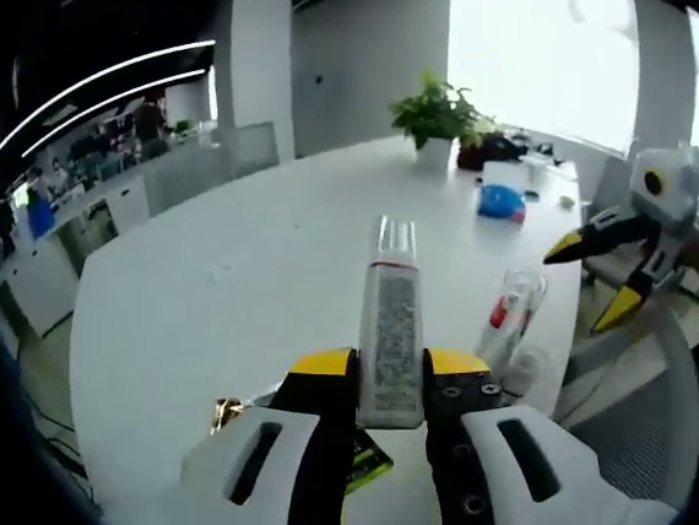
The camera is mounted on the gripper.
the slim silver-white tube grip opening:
2.8 centimetres
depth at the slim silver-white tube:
11.7 centimetres
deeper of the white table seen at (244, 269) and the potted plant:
the potted plant
